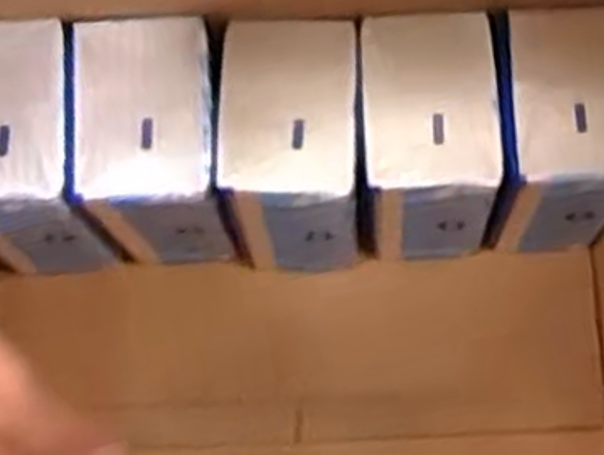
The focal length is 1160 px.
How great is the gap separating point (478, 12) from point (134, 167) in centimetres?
17.9

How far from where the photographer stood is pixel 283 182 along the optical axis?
1.769 ft

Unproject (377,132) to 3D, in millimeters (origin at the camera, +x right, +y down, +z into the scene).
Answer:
(35, -44, 540)

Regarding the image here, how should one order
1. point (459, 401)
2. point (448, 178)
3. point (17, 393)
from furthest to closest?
point (459, 401) → point (448, 178) → point (17, 393)

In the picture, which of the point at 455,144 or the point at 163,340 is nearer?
the point at 455,144

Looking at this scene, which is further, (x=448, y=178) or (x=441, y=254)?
(x=441, y=254)

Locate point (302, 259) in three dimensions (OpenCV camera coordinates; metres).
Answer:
(0.000, 0.017, 0.640)

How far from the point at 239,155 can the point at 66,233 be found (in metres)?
0.110

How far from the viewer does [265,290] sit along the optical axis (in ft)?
2.192

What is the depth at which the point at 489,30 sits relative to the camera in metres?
0.549

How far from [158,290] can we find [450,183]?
0.207 metres

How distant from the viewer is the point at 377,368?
65.0cm

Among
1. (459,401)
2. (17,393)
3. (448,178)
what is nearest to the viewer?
(17,393)

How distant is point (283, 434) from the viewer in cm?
64.6

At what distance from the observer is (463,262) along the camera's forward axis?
65.7cm

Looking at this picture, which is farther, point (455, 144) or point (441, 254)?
point (441, 254)

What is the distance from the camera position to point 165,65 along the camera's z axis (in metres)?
0.554

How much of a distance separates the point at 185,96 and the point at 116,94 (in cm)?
3.2

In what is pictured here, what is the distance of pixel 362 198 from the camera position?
55.1cm

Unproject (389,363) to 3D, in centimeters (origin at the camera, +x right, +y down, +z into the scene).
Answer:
(4.9, 7.5, 64.9)

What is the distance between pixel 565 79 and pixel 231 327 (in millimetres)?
240

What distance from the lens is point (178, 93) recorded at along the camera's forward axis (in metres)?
0.550
